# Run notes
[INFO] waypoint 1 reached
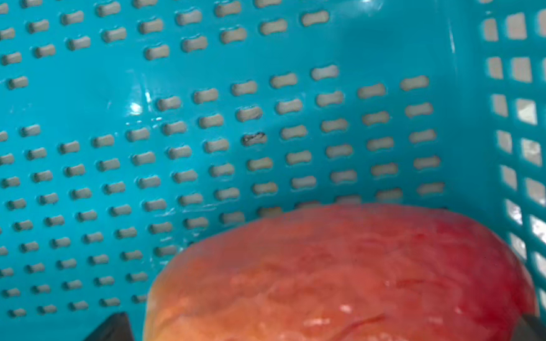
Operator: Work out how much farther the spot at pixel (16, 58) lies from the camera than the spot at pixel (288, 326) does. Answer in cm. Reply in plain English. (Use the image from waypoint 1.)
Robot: How much farther the spot at pixel (16, 58) is than the spot at pixel (288, 326) from the camera: 6.4 cm.
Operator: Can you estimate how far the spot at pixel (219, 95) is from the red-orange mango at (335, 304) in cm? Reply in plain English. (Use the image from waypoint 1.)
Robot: distance from the red-orange mango at (335, 304) to the spot at pixel (219, 95) is roughly 8.2 cm
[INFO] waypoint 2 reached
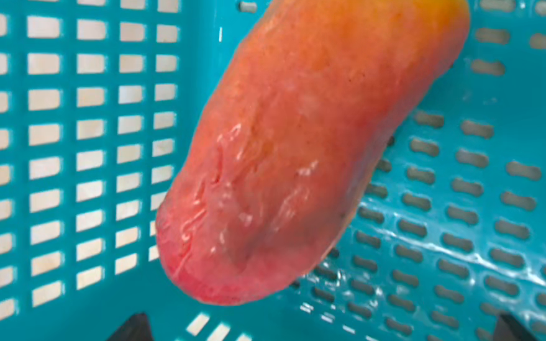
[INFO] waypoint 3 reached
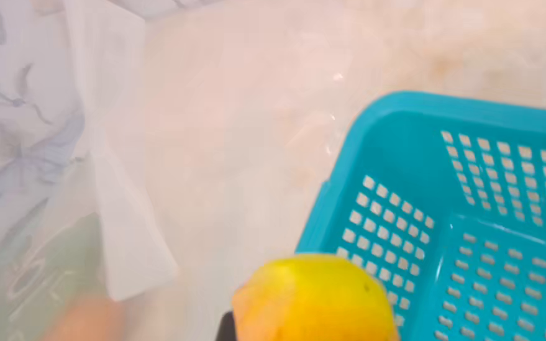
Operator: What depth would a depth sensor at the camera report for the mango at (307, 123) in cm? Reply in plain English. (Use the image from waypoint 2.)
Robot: Along the camera's viewing axis, the mango at (307, 123) is 9.7 cm out.
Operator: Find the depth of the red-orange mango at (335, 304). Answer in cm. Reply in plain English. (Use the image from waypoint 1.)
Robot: The red-orange mango at (335, 304) is at a depth of 11.2 cm.
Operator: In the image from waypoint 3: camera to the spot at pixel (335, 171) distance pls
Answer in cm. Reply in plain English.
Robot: The distance between the lens and the spot at pixel (335, 171) is 24.8 cm.
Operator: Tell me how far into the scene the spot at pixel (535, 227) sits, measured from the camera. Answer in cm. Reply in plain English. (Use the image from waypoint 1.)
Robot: From the lens, the spot at pixel (535, 227) is about 12.5 cm away.
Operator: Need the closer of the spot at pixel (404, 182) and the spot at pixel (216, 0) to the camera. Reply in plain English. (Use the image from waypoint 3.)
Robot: Out of the spot at pixel (404, 182) and the spot at pixel (216, 0), closest to the camera is the spot at pixel (404, 182).
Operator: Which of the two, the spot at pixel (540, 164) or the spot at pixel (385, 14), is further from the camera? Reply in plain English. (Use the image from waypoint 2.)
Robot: Depth comparison of the spot at pixel (540, 164) and the spot at pixel (385, 14): the farther is the spot at pixel (540, 164).
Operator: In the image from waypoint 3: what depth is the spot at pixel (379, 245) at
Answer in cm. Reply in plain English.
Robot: The distance between the lens and the spot at pixel (379, 245) is 26.3 cm.
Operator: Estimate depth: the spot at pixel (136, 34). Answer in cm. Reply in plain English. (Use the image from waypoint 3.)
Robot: Looking through the camera, the spot at pixel (136, 34) is about 76.0 cm away.
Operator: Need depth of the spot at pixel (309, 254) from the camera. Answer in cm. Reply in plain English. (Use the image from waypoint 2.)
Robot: The spot at pixel (309, 254) lies at roughly 10.8 cm from the camera.
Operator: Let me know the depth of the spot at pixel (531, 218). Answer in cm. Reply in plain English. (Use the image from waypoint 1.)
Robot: From where the picture was taken, the spot at pixel (531, 218) is about 12.6 cm away.
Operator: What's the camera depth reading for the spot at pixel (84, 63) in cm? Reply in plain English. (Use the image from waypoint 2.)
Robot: Relative to the camera, the spot at pixel (84, 63) sits at a depth of 14.7 cm.
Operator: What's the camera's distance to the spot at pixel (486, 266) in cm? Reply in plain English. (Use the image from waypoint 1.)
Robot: Along the camera's viewing axis, the spot at pixel (486, 266) is 11.1 cm out.
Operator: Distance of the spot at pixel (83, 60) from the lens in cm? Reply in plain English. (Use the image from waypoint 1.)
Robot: The spot at pixel (83, 60) has a depth from the camera of 16.7 cm.
